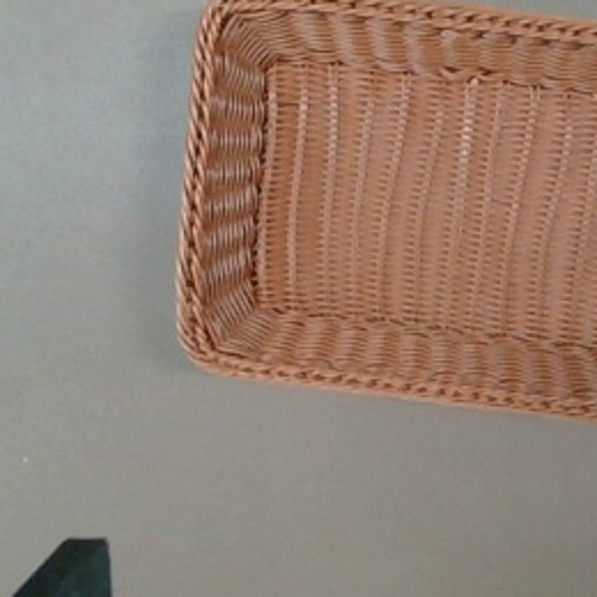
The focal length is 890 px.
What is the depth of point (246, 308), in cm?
60.9
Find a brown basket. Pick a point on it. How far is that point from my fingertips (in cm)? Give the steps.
Where the fingertips would meet: at (374, 596), depth ≈ 16.4 cm
Brown basket: at (451, 203), depth ≈ 60.8 cm
Ahead = object depth - fingertip depth = 60.8 - 16.4 = 44.4 cm
Right of the fingertips ≈ 2.5 cm
Down from the fingertips ≈ -10.1 cm
Distance = √(ahead² + right² + down²) = √(44.4² + 2.5² + (-10.1)²) = 45.6 cm
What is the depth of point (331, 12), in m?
0.54
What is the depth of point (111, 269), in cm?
61.4
